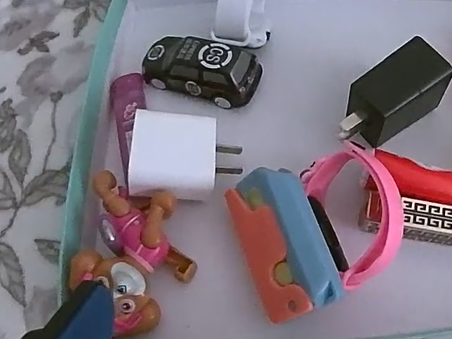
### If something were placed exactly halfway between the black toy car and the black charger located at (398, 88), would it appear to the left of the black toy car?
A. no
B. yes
A

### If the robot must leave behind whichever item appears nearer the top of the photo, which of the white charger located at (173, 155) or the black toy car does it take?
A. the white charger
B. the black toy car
A

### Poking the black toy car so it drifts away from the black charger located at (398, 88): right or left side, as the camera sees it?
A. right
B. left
A

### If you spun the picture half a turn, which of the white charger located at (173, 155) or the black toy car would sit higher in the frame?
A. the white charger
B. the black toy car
A

